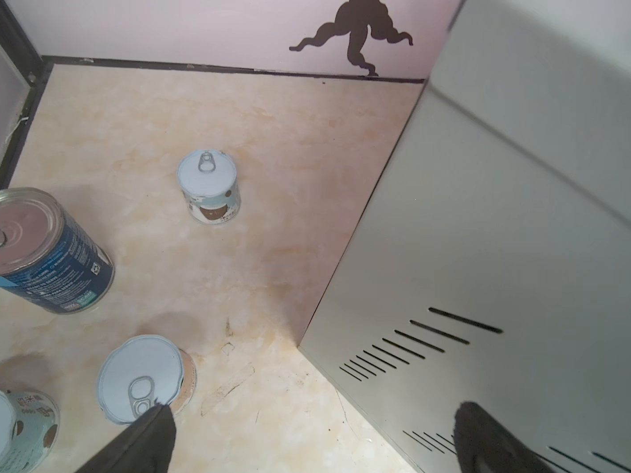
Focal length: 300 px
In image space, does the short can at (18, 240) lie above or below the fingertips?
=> Above
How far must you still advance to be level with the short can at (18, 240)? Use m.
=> 0.184 m
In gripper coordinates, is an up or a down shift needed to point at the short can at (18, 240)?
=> Down
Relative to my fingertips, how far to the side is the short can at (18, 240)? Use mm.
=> Left 259 mm
